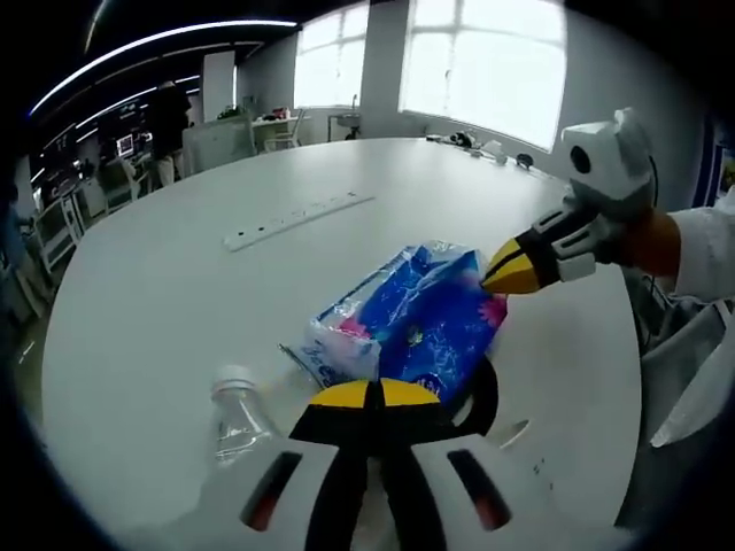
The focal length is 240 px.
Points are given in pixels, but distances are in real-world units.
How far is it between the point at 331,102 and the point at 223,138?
266.7 cm

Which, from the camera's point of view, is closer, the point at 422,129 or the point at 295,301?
the point at 295,301

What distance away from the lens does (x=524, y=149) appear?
5.638 feet

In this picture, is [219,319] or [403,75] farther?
[403,75]

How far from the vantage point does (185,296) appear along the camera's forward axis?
22.0 centimetres

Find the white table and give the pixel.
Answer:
[161, 299]

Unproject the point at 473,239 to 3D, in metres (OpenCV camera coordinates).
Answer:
(0.161, -0.057, 0.374)

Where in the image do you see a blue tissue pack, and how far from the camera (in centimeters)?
[419, 327], 15.7 centimeters

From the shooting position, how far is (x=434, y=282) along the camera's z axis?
6.88 inches

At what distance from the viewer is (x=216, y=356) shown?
0.569 feet

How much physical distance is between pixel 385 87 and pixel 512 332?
3115 millimetres

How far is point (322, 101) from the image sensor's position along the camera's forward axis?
121.11 inches

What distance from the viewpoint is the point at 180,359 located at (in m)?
0.160

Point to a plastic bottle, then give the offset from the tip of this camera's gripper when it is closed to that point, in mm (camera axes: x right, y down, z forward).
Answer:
(238, 416), offset (-75, 30, -21)

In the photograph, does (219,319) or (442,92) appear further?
(442,92)

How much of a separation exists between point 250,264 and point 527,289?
297mm

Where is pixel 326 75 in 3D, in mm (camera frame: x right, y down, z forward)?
(-757, -3064, 2754)

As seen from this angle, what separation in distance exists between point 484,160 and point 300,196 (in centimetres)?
106.2

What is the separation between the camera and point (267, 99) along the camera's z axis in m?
3.842

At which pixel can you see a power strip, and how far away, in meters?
(296, 219), 0.370 meters

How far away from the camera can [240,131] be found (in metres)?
1.085
